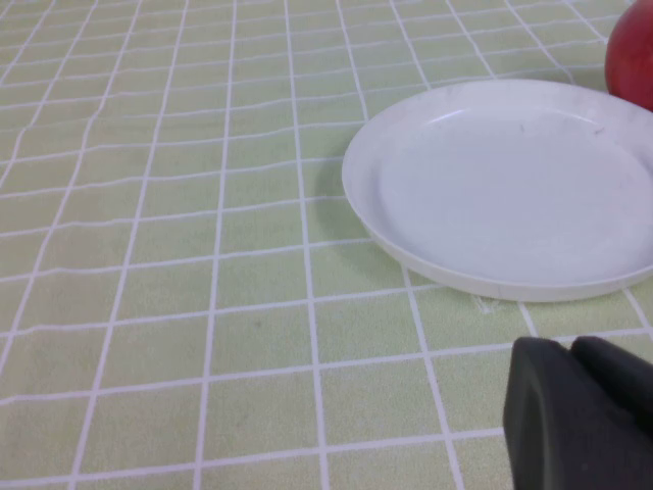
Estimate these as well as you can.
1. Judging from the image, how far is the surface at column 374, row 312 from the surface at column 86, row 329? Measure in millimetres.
137
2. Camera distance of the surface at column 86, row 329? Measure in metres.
0.295
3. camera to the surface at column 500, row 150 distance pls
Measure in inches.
14.4
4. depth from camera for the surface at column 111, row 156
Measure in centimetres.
40.9
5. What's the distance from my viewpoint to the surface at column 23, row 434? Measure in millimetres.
254
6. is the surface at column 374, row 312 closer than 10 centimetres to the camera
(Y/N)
N.
